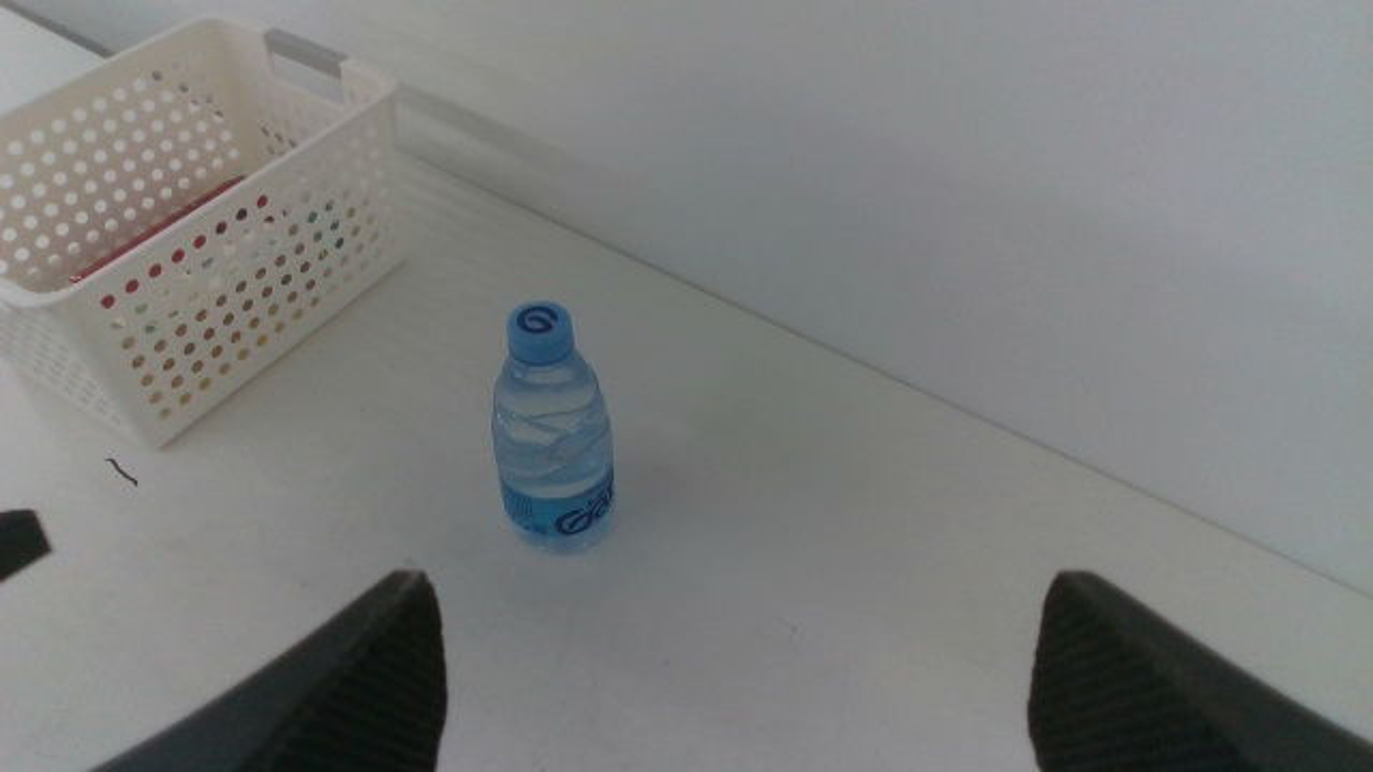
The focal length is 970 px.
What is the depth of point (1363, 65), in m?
0.408
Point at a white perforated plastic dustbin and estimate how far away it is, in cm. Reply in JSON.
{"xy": [198, 234], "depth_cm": 54.2}
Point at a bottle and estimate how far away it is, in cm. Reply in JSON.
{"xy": [550, 421], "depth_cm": 48.8}
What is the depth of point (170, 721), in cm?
48.4
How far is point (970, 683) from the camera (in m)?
0.521
